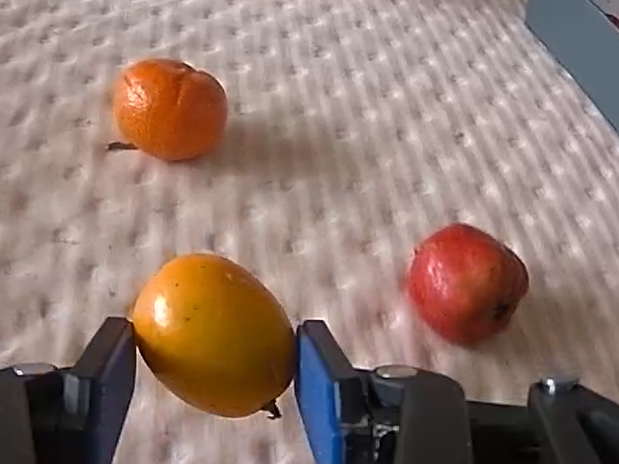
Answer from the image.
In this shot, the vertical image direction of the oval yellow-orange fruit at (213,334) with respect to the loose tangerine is down.
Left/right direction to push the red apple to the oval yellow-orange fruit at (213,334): left.
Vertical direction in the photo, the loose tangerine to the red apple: down.
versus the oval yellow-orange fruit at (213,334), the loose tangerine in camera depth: farther
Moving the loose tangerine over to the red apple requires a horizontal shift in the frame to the right.
